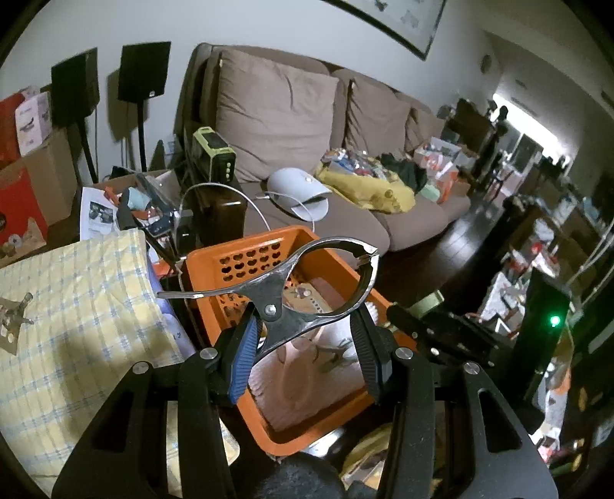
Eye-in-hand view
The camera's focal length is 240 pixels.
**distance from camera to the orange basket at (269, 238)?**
Roughly 44.3 centimetres

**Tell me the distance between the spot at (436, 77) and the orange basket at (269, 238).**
Roughly 229.2 centimetres

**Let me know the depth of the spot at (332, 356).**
Roughly 28.9 centimetres

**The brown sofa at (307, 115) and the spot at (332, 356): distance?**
Roughly 90.9 centimetres

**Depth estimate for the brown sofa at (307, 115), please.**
Roughly 87.4 centimetres

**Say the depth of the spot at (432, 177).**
Roughly 113.2 centimetres

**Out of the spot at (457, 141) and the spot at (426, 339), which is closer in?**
The spot at (426, 339)

